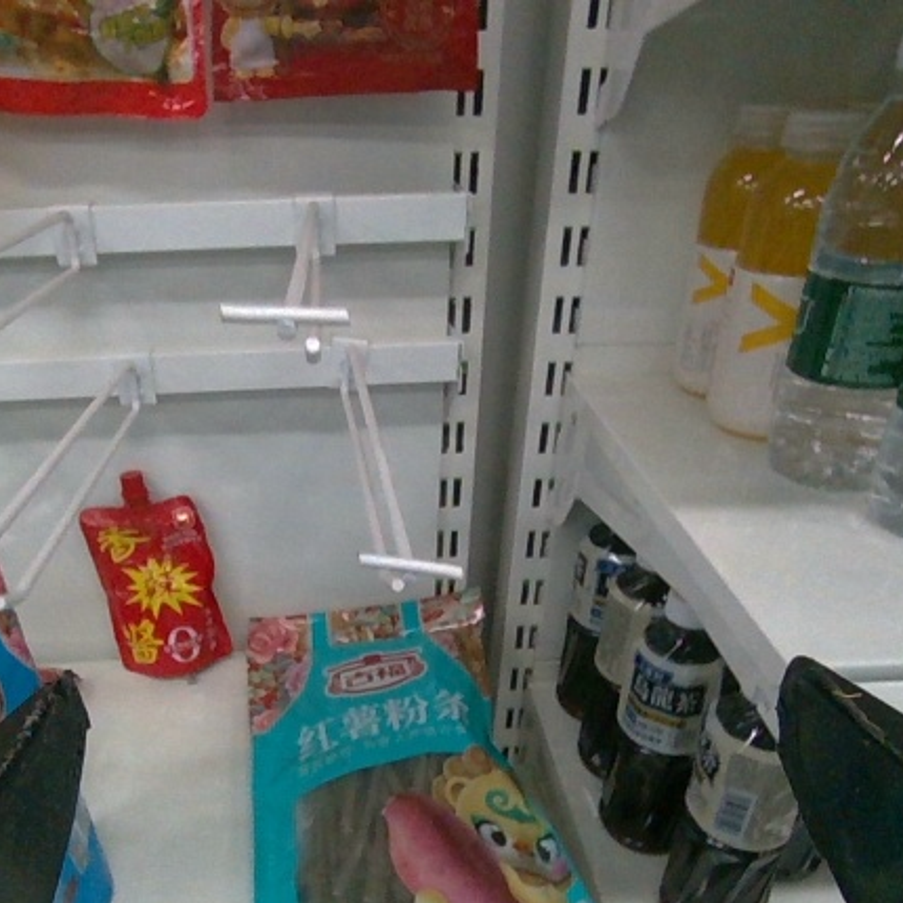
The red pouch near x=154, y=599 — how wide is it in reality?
The real width of the red pouch near x=154, y=599 is roughly 9.1 cm.
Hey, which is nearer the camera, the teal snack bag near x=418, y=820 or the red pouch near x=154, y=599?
Out of the teal snack bag near x=418, y=820 and the red pouch near x=154, y=599, closest to the camera is the teal snack bag.
